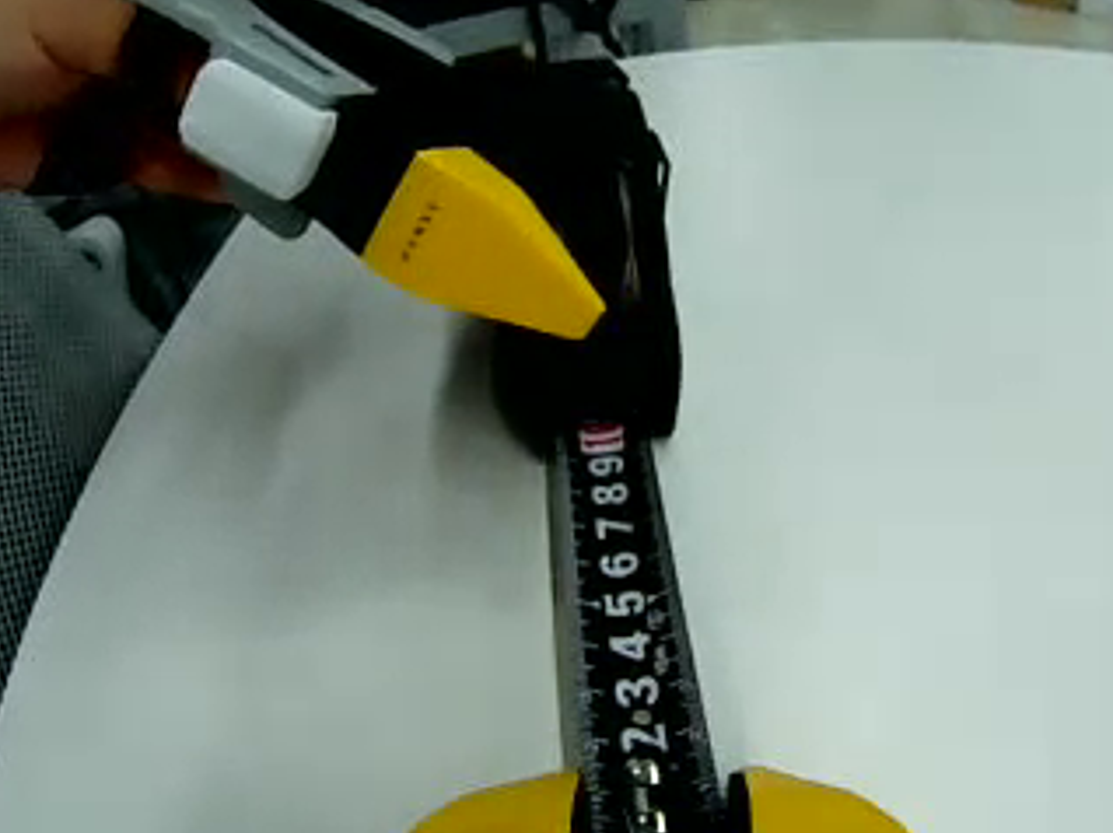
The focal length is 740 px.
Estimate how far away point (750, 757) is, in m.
0.136
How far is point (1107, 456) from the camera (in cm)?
18.5
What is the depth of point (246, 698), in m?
0.149
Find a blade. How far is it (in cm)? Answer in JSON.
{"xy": [631, 635], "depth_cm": 14.2}
